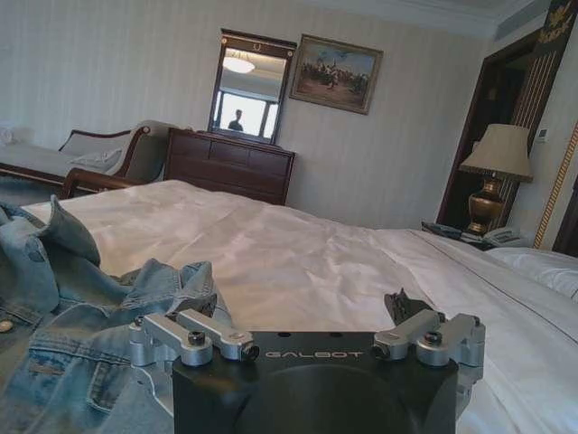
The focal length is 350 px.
How far into the scene is the spot at (390, 224), counting from the camera?
Answer: Somewhere near 3.72m.
How far does the jacket located at (62, 361) lie from the point of view of this shot?
Answer: 0.37m from the camera.
Which one is closer to the lens, the spot at (182, 250) or the spot at (188, 157), in this image?
Answer: The spot at (182, 250) is closer.
